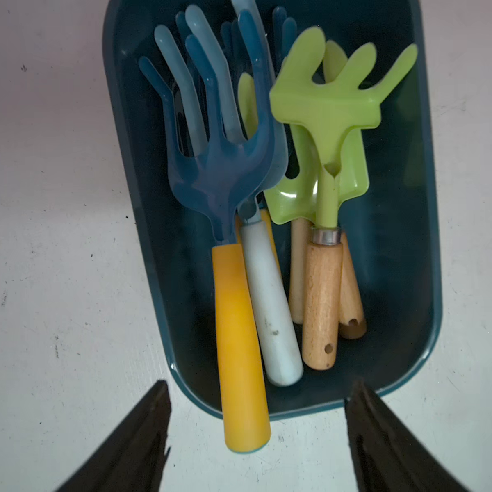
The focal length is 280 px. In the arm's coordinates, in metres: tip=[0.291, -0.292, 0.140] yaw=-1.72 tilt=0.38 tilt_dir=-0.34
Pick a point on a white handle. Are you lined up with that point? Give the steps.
White handle: pixel (272, 306)
Spot straight below the gripper: (250, 331)
Error right in the picture ≈ 0.014 m
Error up in the picture ≈ 0.006 m
Picture right, in the arm's axes = (cos(yaw), sin(yaw)) = (cos(-1.72), sin(-1.72)) = (-0.149, -0.989)
Picture up, in the arm's axes = (-sin(yaw), cos(yaw)) = (0.989, -0.149)
Move = error right × picture right + error up × picture up = 0.014 × (-0.149, -0.989) + 0.006 × (0.989, -0.149) = (0.004, -0.015) m
New position = tip + move = (0.291, -0.292) + (0.004, -0.015) = (0.295, -0.307) m
Distance to move = √(0.004² + (-0.015)²) = 0.016 m
Lined up (within 0.02 m)? 0.016 < 0.02, so yes
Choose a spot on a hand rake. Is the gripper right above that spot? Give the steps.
Hand rake: pixel (216, 179)
Spot straight below the gripper: (250, 331)
Error right in the picture ≈ -0.018 m
Error up in the picture ≈ 0.078 m
Picture right, in the arm's axes = (cos(yaw), sin(yaw)) = (cos(-1.72), sin(-1.72)) = (-0.149, -0.989)
Picture up, in the arm's axes = (-sin(yaw), cos(yaw)) = (0.989, -0.149)
Move = error right × picture right + error up × picture up = -0.018 × (-0.149, -0.989) + 0.078 × (0.989, -0.149) = (0.080, 0.006) m
New position = tip + move = (0.291, -0.292) + (0.080, 0.006) = (0.371, -0.286) m
Distance to move = √(0.080² + 0.006²) = 0.080 m
Lined up (within 0.02 m)? 0.080 ≥ 0.02, so no
